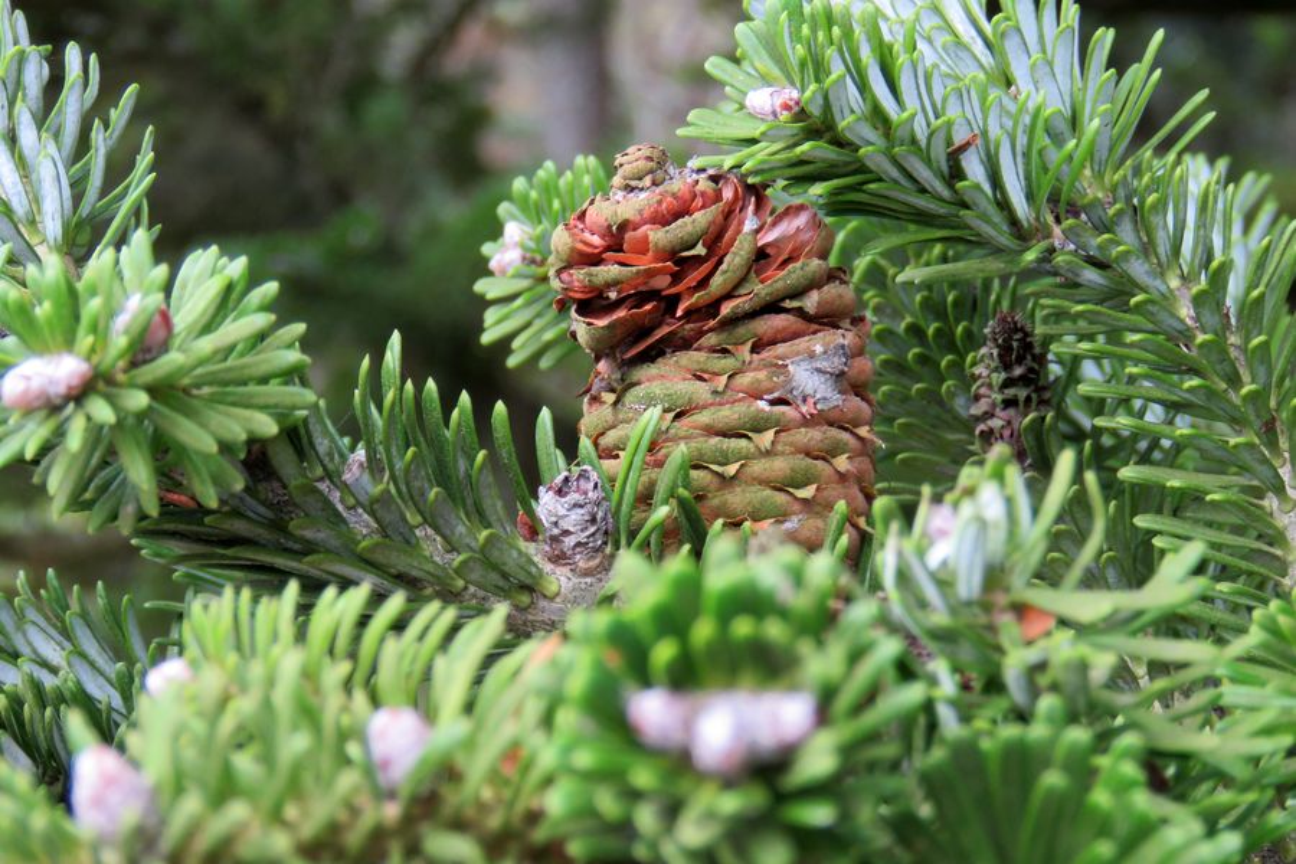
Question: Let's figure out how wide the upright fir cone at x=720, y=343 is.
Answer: 4.5 centimetres

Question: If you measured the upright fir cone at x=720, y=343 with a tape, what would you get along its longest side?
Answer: 6.8 centimetres

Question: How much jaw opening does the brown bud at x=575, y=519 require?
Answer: 1.0 centimetres

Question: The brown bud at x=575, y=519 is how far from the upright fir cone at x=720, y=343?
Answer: 3.9 centimetres

